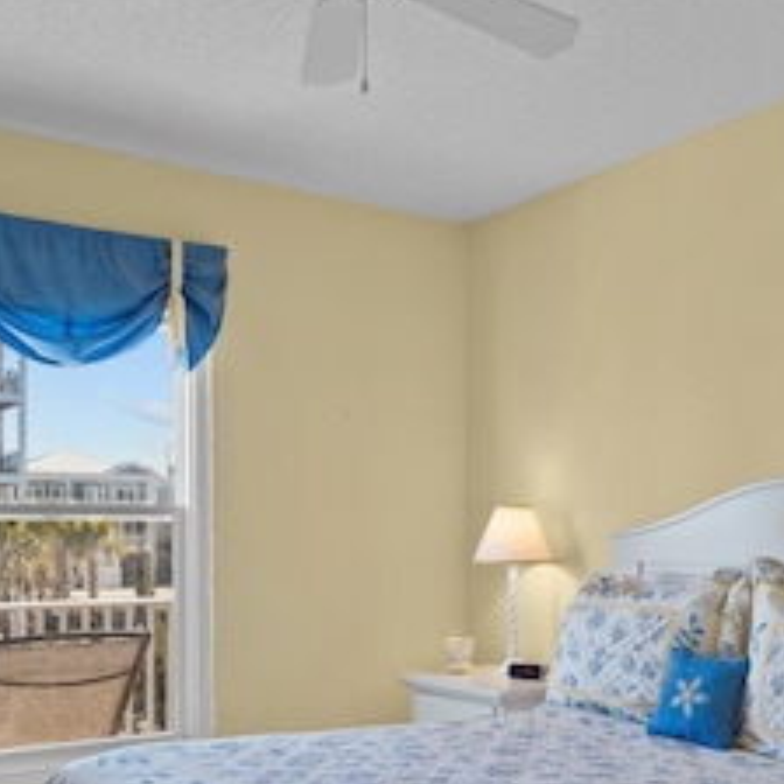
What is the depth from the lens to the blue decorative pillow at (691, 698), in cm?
310.5
